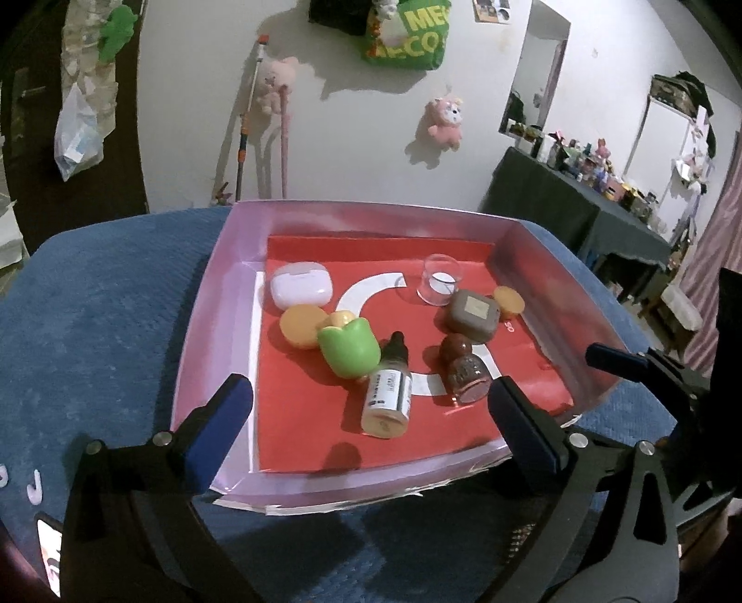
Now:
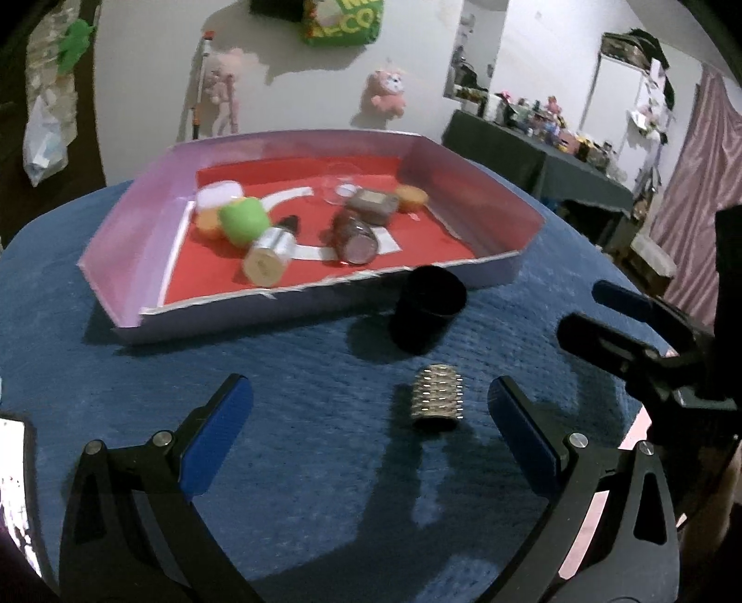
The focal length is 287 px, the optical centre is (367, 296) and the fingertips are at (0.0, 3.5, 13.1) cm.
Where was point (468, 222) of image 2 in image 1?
[556, 336]
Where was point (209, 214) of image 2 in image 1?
[299, 319]
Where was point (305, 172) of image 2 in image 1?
[394, 254]
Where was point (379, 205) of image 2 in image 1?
[485, 322]
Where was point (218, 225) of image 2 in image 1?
[316, 343]
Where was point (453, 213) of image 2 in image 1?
[543, 322]
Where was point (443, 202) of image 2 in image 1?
[533, 306]
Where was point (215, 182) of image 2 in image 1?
[296, 264]
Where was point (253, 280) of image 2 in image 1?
[369, 432]
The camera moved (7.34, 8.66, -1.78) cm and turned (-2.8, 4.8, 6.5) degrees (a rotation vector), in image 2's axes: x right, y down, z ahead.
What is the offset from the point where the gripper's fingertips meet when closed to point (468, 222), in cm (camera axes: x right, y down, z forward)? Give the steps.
Same point in image 1: (556, 336)
Lens distortion: too large to triangulate
Depth by eye ≈ 28.5 cm
Right of the camera ≈ 10.7 cm
Down from the camera ≈ -7.8 cm
Offset = (right, down, depth) - fingertips = (10.7, -7.8, 28.5) - (0.0, 3.5, 13.1) = (10.7, -11.3, 15.4) cm
Is that point where the fingertips would close? no
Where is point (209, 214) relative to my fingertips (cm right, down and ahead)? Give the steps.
Same point in image 1: (299, 319)
Lens distortion: too large to triangulate
Depth by eye ≈ 22.0 cm
Right of the camera ≈ -14.1 cm
Down from the camera ≈ -7.2 cm
Offset = (right, down, depth) - fingertips = (-14.1, -7.2, 22.0) - (0.0, 3.5, 13.1) = (-14.1, -10.7, 8.9) cm
Is that point where the fingertips would close? no
